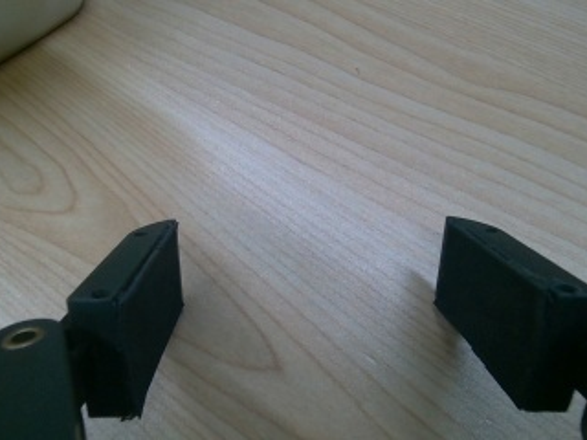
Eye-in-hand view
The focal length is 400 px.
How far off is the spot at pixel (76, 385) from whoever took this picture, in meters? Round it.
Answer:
0.05 meters
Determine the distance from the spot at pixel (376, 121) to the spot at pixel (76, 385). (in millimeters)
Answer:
120 millimeters
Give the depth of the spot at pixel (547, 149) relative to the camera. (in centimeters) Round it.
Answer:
14 centimeters
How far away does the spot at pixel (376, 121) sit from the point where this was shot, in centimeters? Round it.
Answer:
14 centimeters
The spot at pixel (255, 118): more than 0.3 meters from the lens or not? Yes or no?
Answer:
no
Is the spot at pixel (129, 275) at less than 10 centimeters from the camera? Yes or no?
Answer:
yes
